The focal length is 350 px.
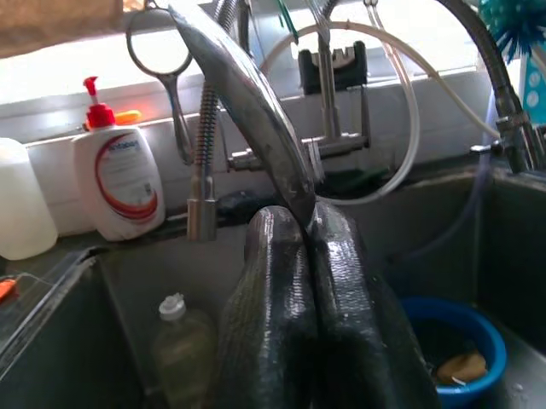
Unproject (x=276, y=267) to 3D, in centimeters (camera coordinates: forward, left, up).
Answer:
(6.6, 0.0, -1.3)

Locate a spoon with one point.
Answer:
(248, 110)

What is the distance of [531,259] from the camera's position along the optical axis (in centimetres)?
40.4

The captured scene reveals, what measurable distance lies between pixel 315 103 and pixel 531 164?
0.248 metres

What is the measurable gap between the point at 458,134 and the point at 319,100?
220mm

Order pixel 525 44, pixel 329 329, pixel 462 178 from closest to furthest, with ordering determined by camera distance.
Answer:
1. pixel 329 329
2. pixel 525 44
3. pixel 462 178

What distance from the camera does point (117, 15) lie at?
395 millimetres

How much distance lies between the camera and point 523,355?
0.422 m

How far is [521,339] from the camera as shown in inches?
17.29

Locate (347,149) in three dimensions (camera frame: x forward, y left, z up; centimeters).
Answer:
(43.4, -9.2, 6.8)

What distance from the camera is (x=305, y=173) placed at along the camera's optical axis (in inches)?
3.04

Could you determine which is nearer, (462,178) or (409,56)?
(409,56)

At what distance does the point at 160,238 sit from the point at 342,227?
0.373 meters

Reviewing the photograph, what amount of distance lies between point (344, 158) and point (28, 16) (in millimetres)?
402

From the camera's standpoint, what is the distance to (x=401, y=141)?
47.1 centimetres

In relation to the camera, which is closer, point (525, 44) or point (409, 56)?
point (525, 44)

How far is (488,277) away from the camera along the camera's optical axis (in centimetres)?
47.8

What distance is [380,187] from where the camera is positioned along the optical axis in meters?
0.443
